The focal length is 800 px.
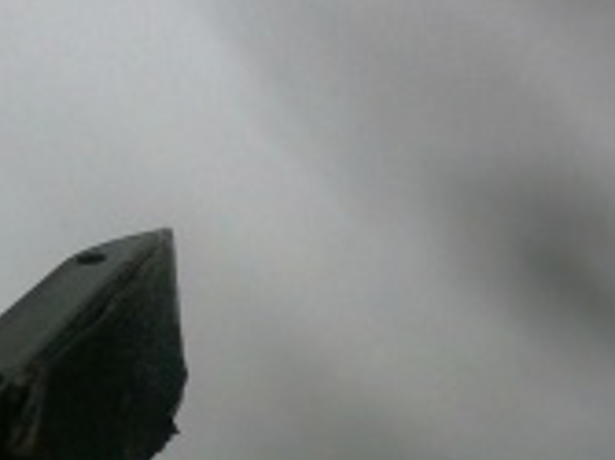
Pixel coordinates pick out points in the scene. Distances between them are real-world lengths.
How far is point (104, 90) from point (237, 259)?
4.0 centimetres

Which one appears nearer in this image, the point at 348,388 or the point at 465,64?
the point at 465,64

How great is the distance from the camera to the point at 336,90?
0.145 meters

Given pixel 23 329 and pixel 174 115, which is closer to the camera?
pixel 23 329

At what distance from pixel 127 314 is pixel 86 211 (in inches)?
3.64

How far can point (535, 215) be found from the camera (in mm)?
143

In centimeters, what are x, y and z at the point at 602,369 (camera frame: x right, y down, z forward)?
(5.7, 2.7, 14.9)

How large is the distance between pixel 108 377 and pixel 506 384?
10.1 cm

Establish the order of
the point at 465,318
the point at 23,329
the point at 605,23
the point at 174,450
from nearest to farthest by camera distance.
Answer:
the point at 23,329 < the point at 605,23 < the point at 465,318 < the point at 174,450

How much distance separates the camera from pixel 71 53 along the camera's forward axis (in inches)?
6.09

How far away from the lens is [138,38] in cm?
15.1

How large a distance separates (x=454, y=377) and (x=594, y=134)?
0.055 metres

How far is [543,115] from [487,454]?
2.75 inches

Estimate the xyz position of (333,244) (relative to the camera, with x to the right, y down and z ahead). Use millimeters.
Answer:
(5, 3, 154)

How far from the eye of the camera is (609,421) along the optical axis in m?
0.151

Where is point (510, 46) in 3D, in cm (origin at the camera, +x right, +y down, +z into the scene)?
(3.5, -3.2, 13.6)

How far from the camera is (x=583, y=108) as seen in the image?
136mm

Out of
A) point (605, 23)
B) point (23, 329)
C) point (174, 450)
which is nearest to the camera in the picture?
point (23, 329)

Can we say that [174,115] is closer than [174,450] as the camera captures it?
Yes

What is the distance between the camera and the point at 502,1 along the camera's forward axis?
0.439 feet

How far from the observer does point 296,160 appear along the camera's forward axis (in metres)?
0.151

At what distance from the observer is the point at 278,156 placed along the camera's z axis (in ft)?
0.496
